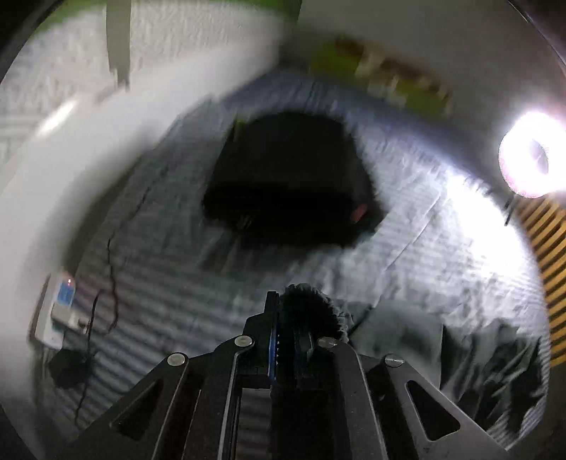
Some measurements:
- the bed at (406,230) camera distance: 36.9 cm
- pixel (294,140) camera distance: 25.0 cm
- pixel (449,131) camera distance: 87.1 cm
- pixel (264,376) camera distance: 6.5 cm
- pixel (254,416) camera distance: 18.8 cm
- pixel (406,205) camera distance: 40.8 cm
